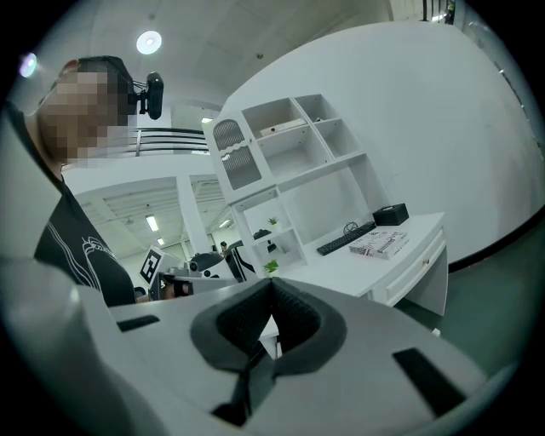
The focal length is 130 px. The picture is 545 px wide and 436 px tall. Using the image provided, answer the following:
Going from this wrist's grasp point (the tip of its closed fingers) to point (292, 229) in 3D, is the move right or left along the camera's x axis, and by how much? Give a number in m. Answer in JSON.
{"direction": "right", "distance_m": 0.113}

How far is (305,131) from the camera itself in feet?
2.641

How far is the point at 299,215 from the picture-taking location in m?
1.283

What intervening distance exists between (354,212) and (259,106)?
1.174 meters

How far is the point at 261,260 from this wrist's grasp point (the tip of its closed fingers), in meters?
0.687

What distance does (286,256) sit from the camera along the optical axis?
2.929ft

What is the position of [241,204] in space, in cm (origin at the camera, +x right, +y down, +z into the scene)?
(-18.2, -6.4, 72.9)

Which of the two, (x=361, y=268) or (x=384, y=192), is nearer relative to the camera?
(x=361, y=268)

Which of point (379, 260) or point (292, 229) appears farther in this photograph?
point (292, 229)

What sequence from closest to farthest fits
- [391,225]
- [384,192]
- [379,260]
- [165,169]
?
[379,260], [391,225], [384,192], [165,169]

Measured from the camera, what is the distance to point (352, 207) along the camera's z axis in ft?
3.490

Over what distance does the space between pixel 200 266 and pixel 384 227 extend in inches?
52.02

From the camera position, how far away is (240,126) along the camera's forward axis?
73.2 cm

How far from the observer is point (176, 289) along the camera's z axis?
154 millimetres

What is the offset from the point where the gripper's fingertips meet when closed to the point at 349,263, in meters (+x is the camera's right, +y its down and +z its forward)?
(0.349, 0.161, 0.402)

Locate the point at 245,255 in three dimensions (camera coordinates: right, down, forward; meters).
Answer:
(-0.299, 0.439, 1.358)

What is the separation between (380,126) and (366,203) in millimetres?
601

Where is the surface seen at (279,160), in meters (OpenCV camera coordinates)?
(0.054, -0.444, 0.985)

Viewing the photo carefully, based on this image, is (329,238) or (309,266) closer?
(309,266)

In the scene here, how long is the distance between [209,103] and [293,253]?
5342 mm

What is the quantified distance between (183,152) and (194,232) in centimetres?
178.2

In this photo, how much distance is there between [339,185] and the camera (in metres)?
1.106

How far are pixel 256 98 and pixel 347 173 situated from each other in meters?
1.671

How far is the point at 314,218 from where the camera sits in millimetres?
1222

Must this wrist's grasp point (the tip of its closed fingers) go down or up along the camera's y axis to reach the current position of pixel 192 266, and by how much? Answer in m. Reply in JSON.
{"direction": "down", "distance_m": 0.047}

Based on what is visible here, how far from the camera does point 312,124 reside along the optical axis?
74.7 centimetres

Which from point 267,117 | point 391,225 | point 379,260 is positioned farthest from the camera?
point 267,117
